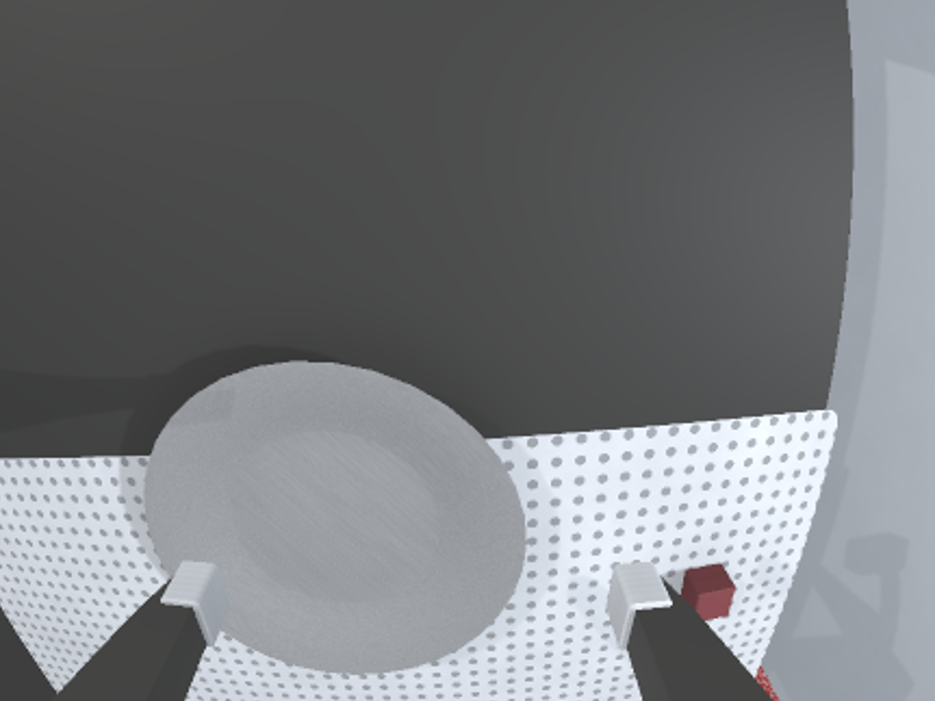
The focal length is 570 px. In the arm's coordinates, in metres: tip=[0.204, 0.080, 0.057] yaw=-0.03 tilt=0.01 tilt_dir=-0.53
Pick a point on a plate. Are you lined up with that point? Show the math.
Plate: pixel (337, 515)
Going straight down, the gripper lands at: (425, 397)
Offset right in the picture ≈ -0.049 m
Offset up in the picture ≈ -0.074 m
Picture right, in the arm's axes = (cos(yaw), sin(yaw)) = (cos(-0.03), sin(-0.03)) = (1.000, -0.030)
Picture up, in the arm's axes = (-sin(yaw), cos(yaw)) = (0.030, 1.000)
Move = offset right · picture right + offset up · picture up = -0.049 · (1.000, -0.030) + (-0.074) · (0.030, 1.000) = (-0.051, -0.073) m
Goal = tip + move = (0.204, 0.080) + (-0.051, -0.073) = (0.153, 0.007) m
Length of the move = √((-0.051)² + (-0.073)²) = 0.089 m
Lined up (within 0.02 m)? 0.089 ≥ 0.02, so no
